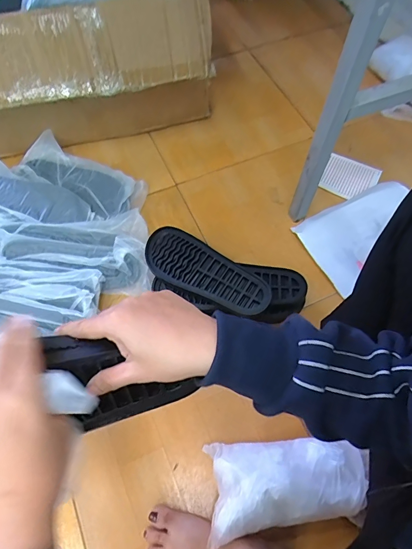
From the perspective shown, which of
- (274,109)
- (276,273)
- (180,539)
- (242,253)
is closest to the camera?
(180,539)

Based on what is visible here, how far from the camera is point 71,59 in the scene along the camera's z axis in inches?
27.64

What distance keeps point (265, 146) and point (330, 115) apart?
385 mm

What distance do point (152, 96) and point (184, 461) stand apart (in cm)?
81.4

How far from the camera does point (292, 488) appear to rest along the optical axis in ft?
1.699

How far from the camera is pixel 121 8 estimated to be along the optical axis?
67.7 centimetres

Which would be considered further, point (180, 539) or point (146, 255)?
point (146, 255)

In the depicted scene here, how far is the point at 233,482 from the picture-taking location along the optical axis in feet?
1.757

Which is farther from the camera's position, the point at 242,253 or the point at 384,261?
the point at 242,253

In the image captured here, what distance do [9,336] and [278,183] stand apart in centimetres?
72.2

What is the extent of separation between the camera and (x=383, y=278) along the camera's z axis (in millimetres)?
423

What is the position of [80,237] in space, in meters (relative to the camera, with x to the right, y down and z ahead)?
(-0.259, -0.077, 0.764)

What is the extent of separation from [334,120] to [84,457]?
698 millimetres

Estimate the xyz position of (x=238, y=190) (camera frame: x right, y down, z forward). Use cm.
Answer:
(7.6, -19.9, 88.1)

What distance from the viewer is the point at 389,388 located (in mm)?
302

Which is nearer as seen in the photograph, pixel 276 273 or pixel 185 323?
pixel 185 323

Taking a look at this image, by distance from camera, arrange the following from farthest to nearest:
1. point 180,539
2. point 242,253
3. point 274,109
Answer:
point 274,109
point 242,253
point 180,539

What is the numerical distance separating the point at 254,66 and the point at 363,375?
41.09 inches

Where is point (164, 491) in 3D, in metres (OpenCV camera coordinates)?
(-0.068, 0.359, 0.614)

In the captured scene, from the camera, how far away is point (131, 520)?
0.598 m

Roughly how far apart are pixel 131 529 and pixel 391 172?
1.058 metres

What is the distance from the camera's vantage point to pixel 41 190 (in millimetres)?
809

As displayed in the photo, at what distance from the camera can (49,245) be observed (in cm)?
75.5
